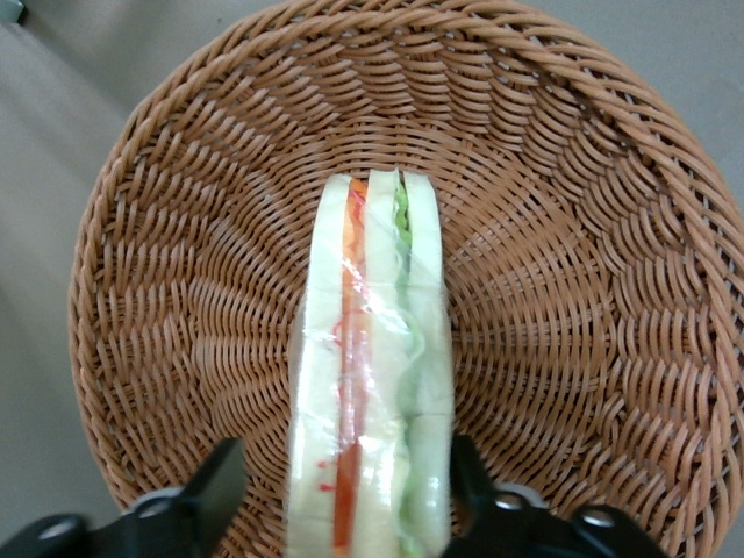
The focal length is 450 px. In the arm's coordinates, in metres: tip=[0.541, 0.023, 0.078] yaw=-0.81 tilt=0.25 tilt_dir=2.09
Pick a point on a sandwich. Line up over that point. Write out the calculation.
Sandwich: pixel (372, 385)
Where the gripper would land: (342, 430)
Offset right in the image ≈ 0.017 m
Offset up in the image ≈ 0.025 m
Image right, in the arm's axes = (cos(yaw), sin(yaw)) = (cos(-0.81), sin(-0.81)) = (0.689, -0.724)
Image up, in the arm's axes = (-sin(yaw), cos(yaw)) = (0.724, 0.689)
Move = offset right · image right + offset up · image up = 0.017 · (0.689, -0.724) + 0.025 · (0.724, 0.689) = (0.030, 0.005) m
Target = tip + move = (0.541, 0.023) + (0.030, 0.005) = (0.571, 0.028) m
Length of the move = √(0.030² + 0.005²) = 0.030 m
Lined up before the move (within 0.02 m)? 0.030 ≥ 0.02, so no
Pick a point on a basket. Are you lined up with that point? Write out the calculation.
Basket: pixel (581, 233)
Where the gripper would land: (342, 430)
Offset right in the image ≈ 0.092 m
Offset up in the image ≈ 0.070 m
Image right, in the arm's axes = (cos(yaw), sin(yaw)) = (cos(-0.81), sin(-0.81)) = (0.689, -0.724)
Image up, in the arm's axes = (-sin(yaw), cos(yaw)) = (0.724, 0.689)
Move = offset right · image right + offset up · image up = 0.092 · (0.689, -0.724) + 0.070 · (0.724, 0.689) = (0.114, -0.018) m
Target = tip + move = (0.541, 0.023) + (0.114, -0.018) = (0.655, 0.005) m
Length of the move = √(0.114² + (-0.018)²) = 0.115 m
Lined up (within 0.02 m)? 0.115 ≥ 0.02, so no
